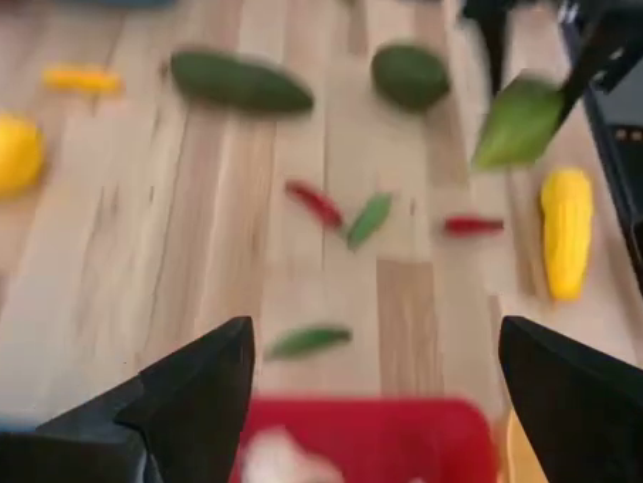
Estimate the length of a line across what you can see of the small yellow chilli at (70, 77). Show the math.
True size: about 6.4 cm
Edges: (43, 75), (120, 83)
Size in the image = sqrt((120 - 43)^2 + (83 - 75)^2) = 77 px
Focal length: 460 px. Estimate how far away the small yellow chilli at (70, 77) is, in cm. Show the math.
Depth = focal length * true size / size in the image = 460 * 6.4 / 77 = 38.2 cm
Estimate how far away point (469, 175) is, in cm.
42.0
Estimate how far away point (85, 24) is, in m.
0.434
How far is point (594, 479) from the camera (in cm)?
7.4
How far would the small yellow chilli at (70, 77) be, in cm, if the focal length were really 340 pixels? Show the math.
Depth = focal length * true size / size in the image = 340 * 6.4 / 77 = 28.3 cm
